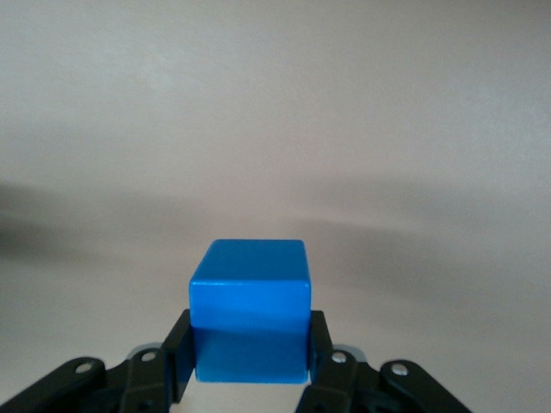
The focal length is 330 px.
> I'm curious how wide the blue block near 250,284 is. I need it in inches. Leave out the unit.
1.8
